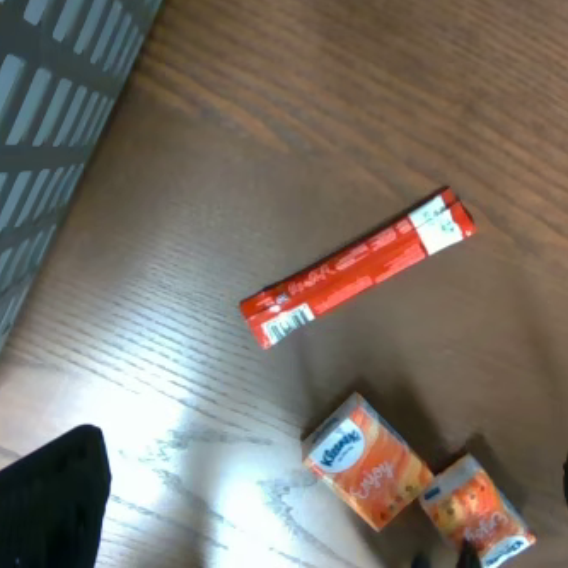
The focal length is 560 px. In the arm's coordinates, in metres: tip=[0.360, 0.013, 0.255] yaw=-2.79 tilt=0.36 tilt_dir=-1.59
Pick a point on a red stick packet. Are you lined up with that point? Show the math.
Red stick packet: at (437, 226)
Where the gripper would land: (276, 263)
Gap right in the picture ≈ 0.103 m
Gap up in the picture ≈ 0.025 m
Picture right, in the arm's axes = (cos(yaw), sin(yaw)) = (cos(-2.79), sin(-2.79)) = (-0.939, -0.344)
Picture up, in the arm's axes = (-sin(yaw), cos(yaw)) = (0.344, -0.939)
Move = gap right × picture right + gap up × picture up = 0.103 × (-0.939, -0.344) + 0.025 × (0.344, -0.939) = (-0.088, -0.059) m
Target = tip + move = (0.360, 0.013) + (-0.088, -0.059) = (0.272, -0.046) m
Length of the move = √((-0.088)² + (-0.059)²) = 0.106 m
Lined up (within 0.02 m)? 0.106 ≥ 0.02, so no
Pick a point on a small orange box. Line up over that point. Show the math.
Small orange box: at (357, 454)
Where the gripper would land: (276, 263)
Gap right in the picture ≈ 0.049 m
Gap up in the picture ≈ -0.121 m
Picture right, in the arm's axes = (cos(yaw), sin(yaw)) = (cos(-2.79), sin(-2.79)) = (-0.939, -0.344)
Picture up, in the arm's axes = (-sin(yaw), cos(yaw)) = (0.344, -0.939)
Move = gap right × picture right + gap up × picture up = 0.049 × (-0.939, -0.344) + (-0.121) × (0.344, -0.939) = (-0.088, 0.097) m
Target = tip + move = (0.360, 0.013) + (-0.088, 0.097) = (0.272, 0.110) m
Length of the move = √((-0.088)² + 0.097²) = 0.131 m
Lined up before moving (within 0.02 m)? 0.131 ≥ 0.02, so no
